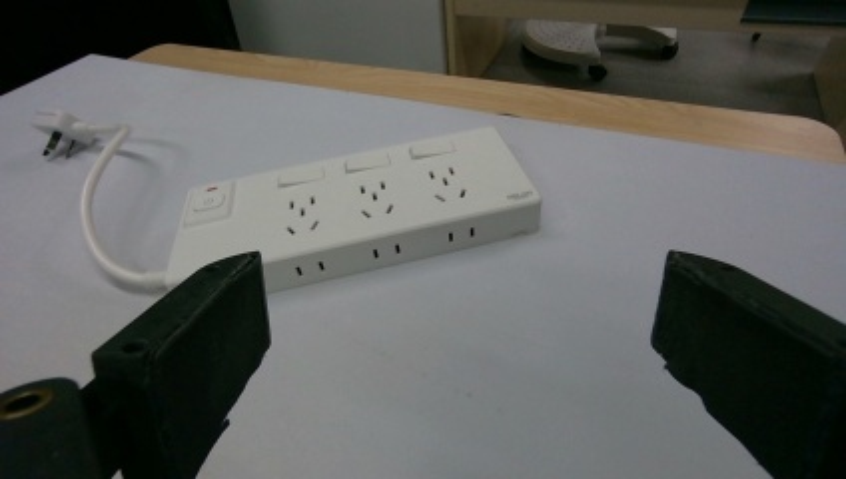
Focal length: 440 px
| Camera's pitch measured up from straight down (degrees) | 45 |
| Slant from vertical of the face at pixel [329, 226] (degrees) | 89 |
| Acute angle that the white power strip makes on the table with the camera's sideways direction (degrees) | 13 |
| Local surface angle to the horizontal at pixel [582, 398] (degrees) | 0 |
